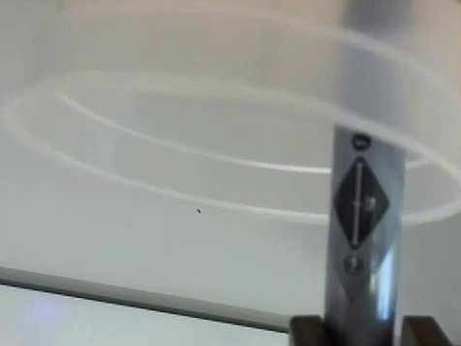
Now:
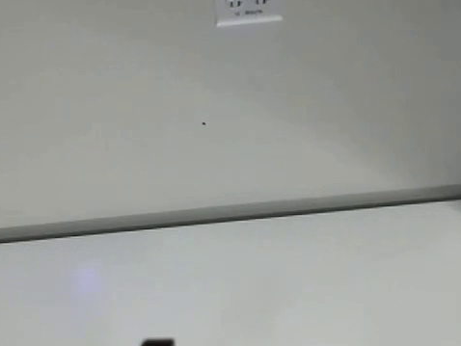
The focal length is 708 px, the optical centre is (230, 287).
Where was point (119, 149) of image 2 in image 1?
[105, 218]
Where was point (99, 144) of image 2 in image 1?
[87, 207]
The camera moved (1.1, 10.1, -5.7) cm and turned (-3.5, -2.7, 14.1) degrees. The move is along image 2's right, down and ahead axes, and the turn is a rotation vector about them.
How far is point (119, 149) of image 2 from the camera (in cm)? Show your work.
Same point in image 1: (105, 218)
Lens distortion: small
Corrected for the turn = (105, 218) rotated by (3.5, 2.7, -14.1) degrees = (120, 204)
Parallax in y = 204 - 149 = 55 px
Pixels from centre = 204 - 287 = -83 px
Depth = (focal length * move down - pixels from centre * move ahead) / parallax = (708 * 10.1 - (-83) * (-5.7)) / 55 = (7150.8 - 473.1) / 55 = 6677.7 / 55 = 121.4 cm
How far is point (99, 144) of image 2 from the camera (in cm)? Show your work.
Same point in image 1: (87, 207)
Lens distortion: small
Corrected for the turn = (87, 207) rotated by (3.5, 2.7, -14.1) degrees = (100, 197)
Parallax in y = 197 - 144 = 53 px
Pixels from centre = 197 - 287 = -90 px
Depth = (focal length * move down - pixels from centre * move ahead) / parallax = (708 * 10.1 - (-90) * (-5.7)) / 53 = (7150.8 - 513) / 53 = 6637.8 / 53 = 125.2 cm
